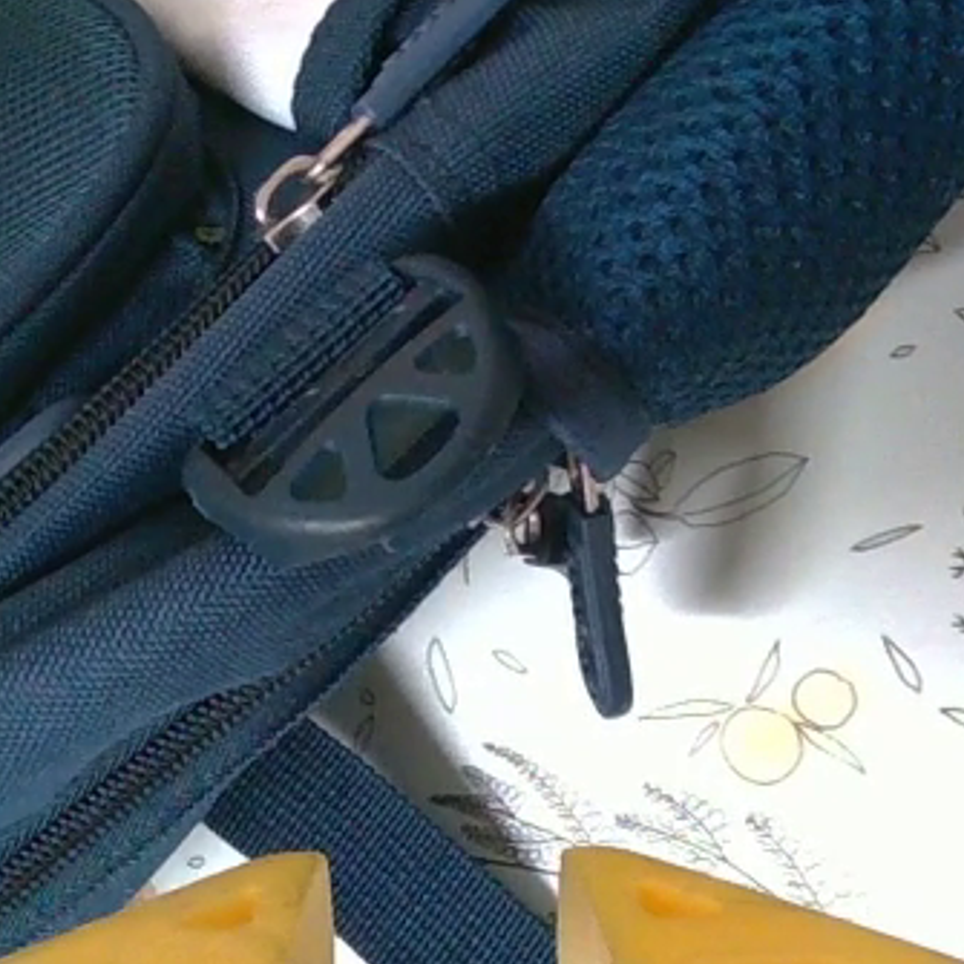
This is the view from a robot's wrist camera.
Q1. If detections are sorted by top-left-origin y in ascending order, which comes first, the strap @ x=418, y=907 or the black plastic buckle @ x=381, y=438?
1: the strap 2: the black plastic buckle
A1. 2

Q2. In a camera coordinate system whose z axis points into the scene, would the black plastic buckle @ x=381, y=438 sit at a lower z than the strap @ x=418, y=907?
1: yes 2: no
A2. 1

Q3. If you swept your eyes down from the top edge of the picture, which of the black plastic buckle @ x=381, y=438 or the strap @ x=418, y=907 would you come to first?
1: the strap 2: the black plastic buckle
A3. 2

